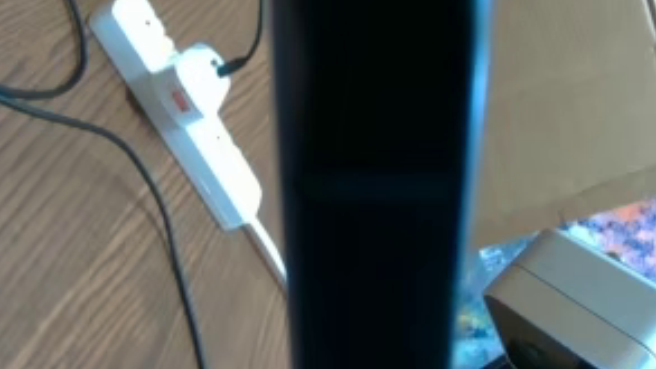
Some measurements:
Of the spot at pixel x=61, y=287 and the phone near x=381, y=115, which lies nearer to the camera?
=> phone near x=381, y=115
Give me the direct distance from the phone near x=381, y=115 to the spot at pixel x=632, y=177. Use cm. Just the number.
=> 101.5
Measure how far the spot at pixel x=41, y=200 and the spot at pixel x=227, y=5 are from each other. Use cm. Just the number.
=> 40.4
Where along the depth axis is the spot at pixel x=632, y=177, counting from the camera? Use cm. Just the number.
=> 97.1
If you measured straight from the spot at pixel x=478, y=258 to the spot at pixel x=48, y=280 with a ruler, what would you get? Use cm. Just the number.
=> 75.2
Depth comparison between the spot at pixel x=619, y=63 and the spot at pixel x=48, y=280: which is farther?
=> spot at pixel x=619, y=63
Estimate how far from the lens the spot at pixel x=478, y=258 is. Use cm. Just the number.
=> 107.3
